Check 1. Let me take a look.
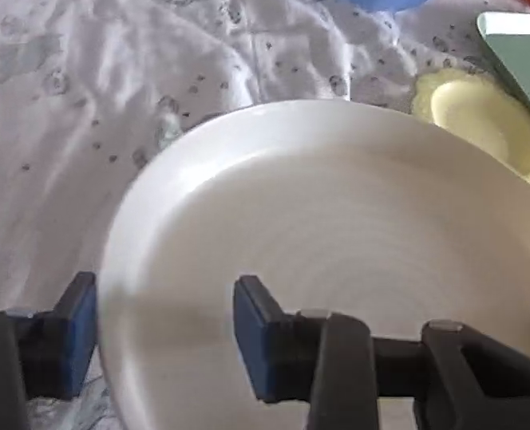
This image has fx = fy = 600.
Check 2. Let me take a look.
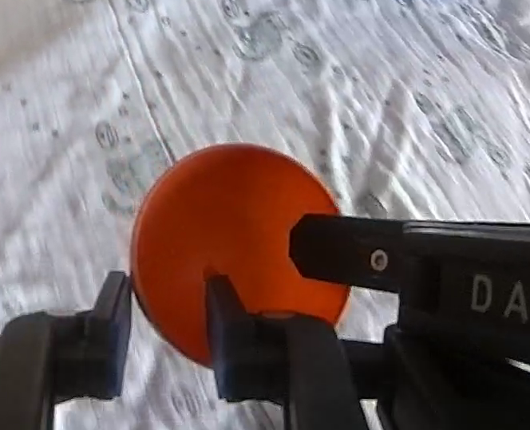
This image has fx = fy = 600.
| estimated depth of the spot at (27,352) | 9 centimetres |
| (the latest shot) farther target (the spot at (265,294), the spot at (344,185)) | The spot at (344,185) |
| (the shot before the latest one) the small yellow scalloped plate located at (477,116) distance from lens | 35 centimetres |
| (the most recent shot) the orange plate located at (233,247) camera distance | 16 centimetres |
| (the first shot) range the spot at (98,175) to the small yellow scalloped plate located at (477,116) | 23 centimetres |
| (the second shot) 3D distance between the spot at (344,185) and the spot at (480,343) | 22 centimetres |
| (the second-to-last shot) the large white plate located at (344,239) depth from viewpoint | 20 centimetres |
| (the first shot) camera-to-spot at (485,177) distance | 22 centimetres |
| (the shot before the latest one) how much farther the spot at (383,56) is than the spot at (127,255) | 19 centimetres |
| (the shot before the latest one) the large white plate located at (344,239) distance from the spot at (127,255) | 8 centimetres |
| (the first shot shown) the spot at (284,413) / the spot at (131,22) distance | 25 centimetres |
